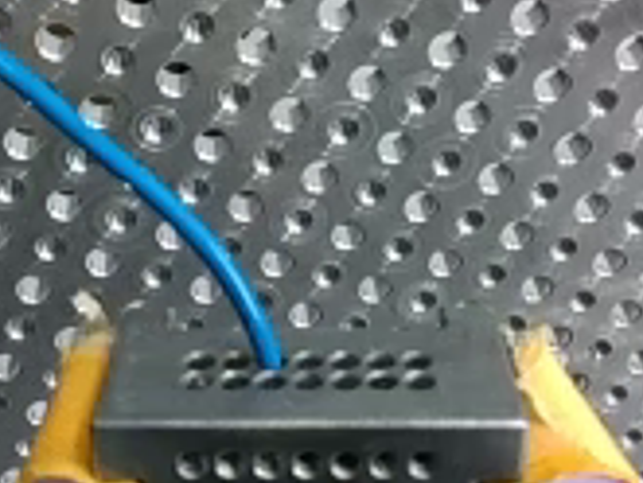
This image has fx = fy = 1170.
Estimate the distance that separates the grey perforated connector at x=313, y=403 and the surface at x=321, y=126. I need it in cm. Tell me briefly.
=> Looks like 17.4 cm.
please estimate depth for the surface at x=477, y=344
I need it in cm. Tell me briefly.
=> Looks like 12.4 cm.
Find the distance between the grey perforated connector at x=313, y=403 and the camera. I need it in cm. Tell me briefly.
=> It's 11.3 cm away.
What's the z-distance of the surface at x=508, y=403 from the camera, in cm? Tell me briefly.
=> That's 11.3 cm.
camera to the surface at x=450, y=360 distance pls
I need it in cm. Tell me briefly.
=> The surface at x=450, y=360 sits about 12.1 cm away.
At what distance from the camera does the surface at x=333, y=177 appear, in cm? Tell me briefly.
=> About 29.3 cm.
